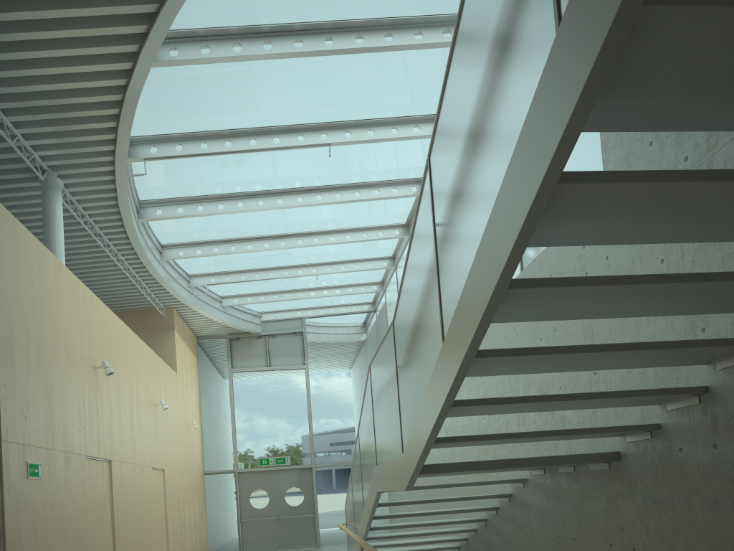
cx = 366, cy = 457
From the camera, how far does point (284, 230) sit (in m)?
10.8

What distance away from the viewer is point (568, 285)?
7.64ft

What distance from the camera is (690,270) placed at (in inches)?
138

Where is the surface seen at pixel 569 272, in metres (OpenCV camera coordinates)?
(1.66, -1.52, 4.99)

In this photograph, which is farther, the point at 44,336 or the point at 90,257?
the point at 90,257

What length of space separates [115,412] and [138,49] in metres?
4.39

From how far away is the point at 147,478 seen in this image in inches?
381

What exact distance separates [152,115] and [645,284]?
21.8 ft

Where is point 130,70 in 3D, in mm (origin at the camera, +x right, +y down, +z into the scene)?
(-2164, -3535, 5564)

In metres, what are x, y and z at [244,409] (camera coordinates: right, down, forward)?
(-3.20, -1.26, 15.83)

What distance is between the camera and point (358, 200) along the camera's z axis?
372 inches

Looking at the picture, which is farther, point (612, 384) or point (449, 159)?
point (612, 384)

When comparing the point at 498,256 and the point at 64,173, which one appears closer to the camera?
the point at 498,256

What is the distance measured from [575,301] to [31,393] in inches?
197

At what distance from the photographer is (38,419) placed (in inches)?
225

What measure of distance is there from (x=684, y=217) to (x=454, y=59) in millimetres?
1196

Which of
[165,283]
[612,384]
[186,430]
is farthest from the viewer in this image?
[186,430]

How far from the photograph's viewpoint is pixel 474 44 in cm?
229

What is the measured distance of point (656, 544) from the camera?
4014 mm

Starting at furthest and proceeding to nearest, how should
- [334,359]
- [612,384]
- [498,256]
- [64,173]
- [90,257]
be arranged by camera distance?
[334,359], [90,257], [64,173], [612,384], [498,256]

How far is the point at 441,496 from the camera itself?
9999 mm

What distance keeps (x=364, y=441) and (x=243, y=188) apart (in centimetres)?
470

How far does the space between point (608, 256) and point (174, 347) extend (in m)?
10.3
